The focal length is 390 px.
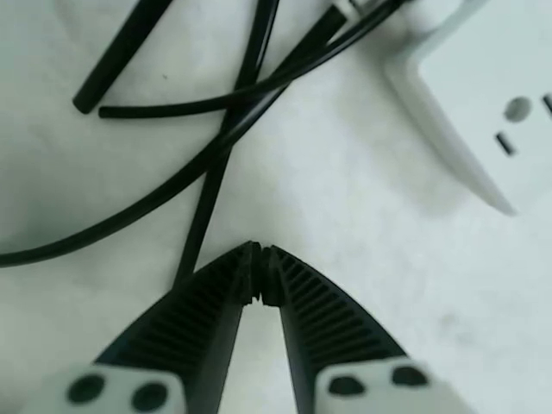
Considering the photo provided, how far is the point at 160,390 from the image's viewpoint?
6.7 cm

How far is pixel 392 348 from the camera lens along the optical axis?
0.082 metres

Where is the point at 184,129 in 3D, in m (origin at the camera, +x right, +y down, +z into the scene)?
(-0.026, -0.021, 0.117)

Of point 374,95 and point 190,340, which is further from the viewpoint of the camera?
point 374,95

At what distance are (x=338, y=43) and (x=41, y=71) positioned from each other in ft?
0.274

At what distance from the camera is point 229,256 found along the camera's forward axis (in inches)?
4.63

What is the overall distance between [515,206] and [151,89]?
0.339ft

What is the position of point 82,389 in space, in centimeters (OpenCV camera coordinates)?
(-3.2, 3.2, 6.7)

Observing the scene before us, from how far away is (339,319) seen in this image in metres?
0.091

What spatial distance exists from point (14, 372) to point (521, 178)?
182 mm

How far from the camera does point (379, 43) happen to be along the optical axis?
0.358 ft

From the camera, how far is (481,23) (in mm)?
85

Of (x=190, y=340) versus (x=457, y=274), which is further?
(x=457, y=274)

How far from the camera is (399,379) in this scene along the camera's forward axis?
0.071 m

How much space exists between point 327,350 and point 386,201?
59 millimetres

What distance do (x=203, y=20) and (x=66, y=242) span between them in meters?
0.080

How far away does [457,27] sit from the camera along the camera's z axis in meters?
0.085

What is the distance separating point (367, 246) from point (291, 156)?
40 millimetres

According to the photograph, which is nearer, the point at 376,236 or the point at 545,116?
the point at 545,116

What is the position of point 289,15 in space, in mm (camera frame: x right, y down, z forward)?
(5, -50, 106)

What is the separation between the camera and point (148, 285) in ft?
0.445
